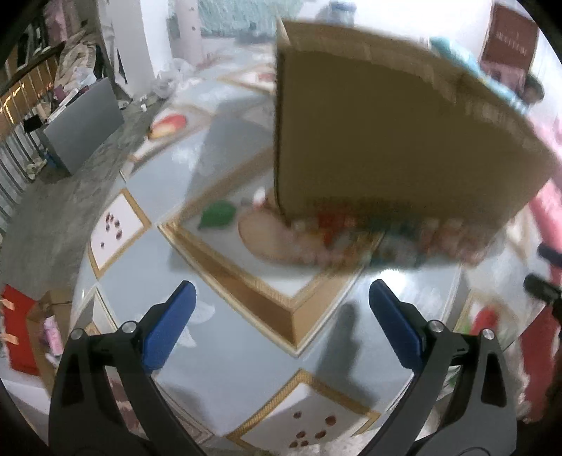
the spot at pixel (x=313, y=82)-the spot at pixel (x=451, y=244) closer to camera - the spot at pixel (x=313, y=82)
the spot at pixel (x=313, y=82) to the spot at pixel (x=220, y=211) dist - 11.4 cm
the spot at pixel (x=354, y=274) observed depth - 13.4 cm
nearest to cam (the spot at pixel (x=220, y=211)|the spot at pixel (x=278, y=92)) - the spot at pixel (x=278, y=92)
